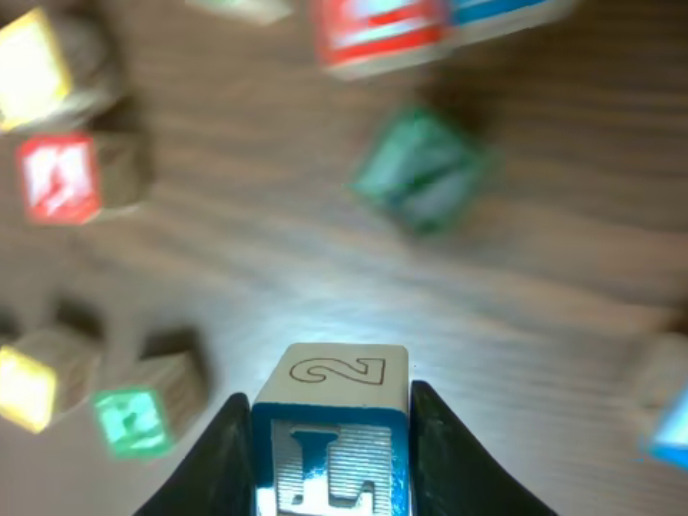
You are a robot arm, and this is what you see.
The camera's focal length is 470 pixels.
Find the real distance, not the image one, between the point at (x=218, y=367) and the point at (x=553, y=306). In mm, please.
~138 mm
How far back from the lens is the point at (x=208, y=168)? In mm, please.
~182 mm
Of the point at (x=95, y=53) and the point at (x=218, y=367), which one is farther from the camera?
the point at (x=218, y=367)
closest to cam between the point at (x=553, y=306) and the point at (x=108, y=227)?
the point at (x=553, y=306)
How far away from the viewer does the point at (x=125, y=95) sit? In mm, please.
~182 mm
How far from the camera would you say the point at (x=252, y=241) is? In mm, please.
~185 mm
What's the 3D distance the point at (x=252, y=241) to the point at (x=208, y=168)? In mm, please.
~34 mm
